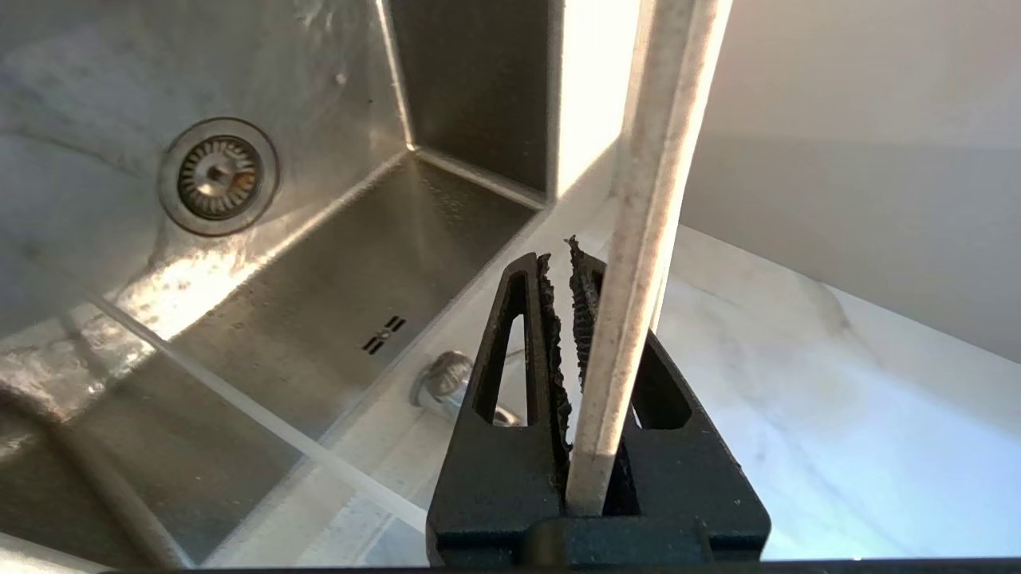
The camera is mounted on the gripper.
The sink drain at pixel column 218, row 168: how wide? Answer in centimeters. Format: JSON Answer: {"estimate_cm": 10.8}
